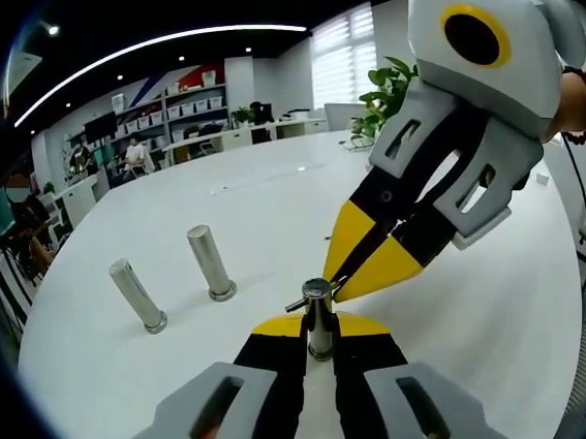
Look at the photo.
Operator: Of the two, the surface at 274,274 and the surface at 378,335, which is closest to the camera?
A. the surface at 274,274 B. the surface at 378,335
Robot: B
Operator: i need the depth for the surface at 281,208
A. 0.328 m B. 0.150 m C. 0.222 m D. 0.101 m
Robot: A
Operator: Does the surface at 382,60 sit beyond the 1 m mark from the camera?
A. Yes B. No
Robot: A
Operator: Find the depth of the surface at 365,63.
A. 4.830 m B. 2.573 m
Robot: B
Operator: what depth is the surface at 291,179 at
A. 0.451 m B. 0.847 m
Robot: A
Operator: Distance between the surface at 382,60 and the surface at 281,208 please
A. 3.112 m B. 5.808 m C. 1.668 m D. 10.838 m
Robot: A
